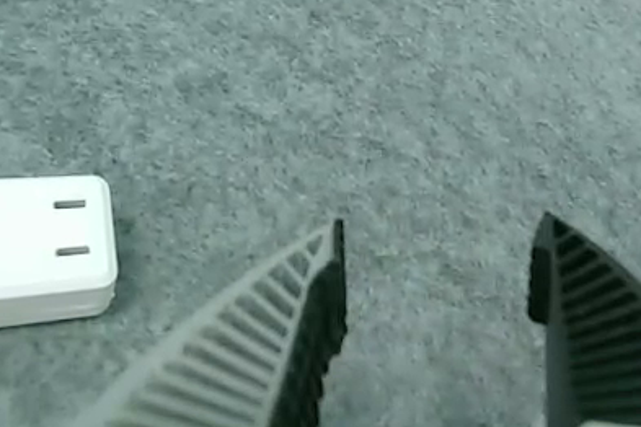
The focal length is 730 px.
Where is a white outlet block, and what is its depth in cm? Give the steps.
Position in the image: (2, 246)
Edge pixels: (2, 178), (12, 324)
Span in pixels = √((12 - 2)² + (324 - 178)²) = 146 px
Physical span ≈ 3.3 cm
Distance = focal length × physical span / span in pixels = 730 × 3.3 / 146 = 16.5 cm
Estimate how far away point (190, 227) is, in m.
0.211
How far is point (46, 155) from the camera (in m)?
0.202
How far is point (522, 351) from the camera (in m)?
0.245
